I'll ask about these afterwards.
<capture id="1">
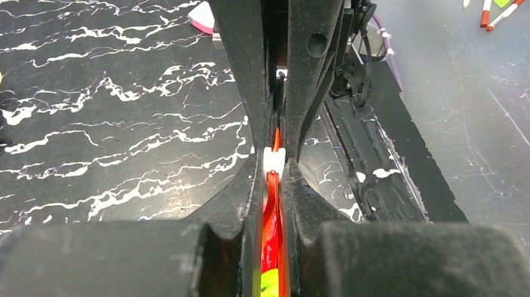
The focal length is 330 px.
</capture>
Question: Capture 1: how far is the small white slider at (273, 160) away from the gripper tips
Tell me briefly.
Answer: Estimated at 11 mm.

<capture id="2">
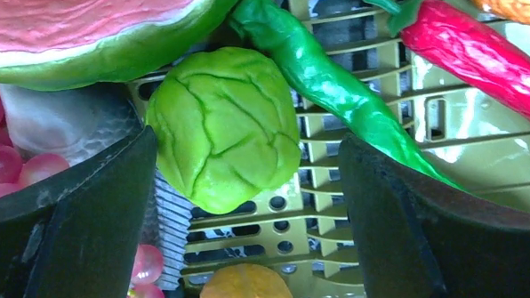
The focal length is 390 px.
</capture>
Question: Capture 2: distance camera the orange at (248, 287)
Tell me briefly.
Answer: Roughly 200 mm from the viewpoint.

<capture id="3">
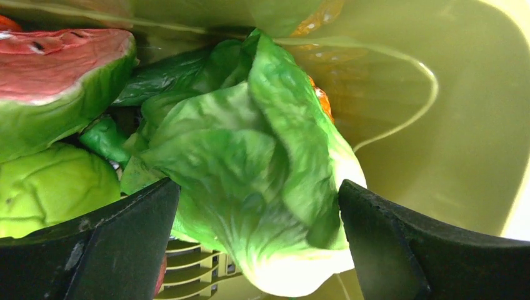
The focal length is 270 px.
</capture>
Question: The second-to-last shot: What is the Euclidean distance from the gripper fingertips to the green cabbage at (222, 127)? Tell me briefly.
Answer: The green cabbage at (222, 127) is 14 mm away.

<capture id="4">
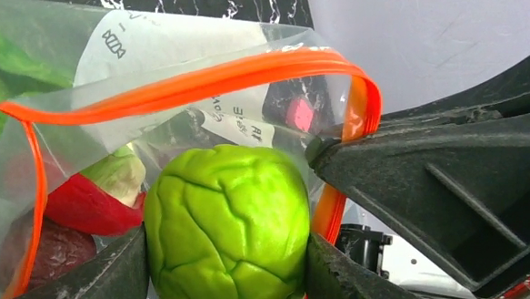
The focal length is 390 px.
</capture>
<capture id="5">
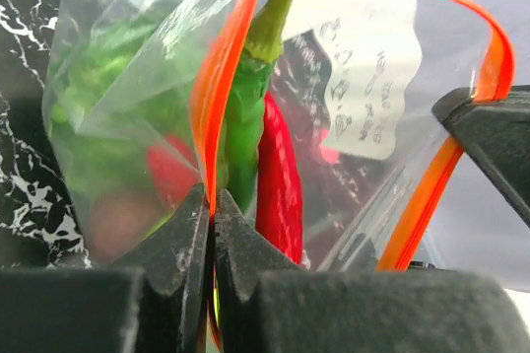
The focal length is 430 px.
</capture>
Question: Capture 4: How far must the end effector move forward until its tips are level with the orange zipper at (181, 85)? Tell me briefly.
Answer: 14 mm in the pointing direction.

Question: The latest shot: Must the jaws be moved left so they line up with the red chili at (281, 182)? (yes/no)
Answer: No

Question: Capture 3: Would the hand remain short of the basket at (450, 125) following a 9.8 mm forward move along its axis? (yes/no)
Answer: Yes

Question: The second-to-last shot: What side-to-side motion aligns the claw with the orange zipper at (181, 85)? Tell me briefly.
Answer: 13 mm to the left, roughly.

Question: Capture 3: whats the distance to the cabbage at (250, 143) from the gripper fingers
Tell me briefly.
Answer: 39 mm.

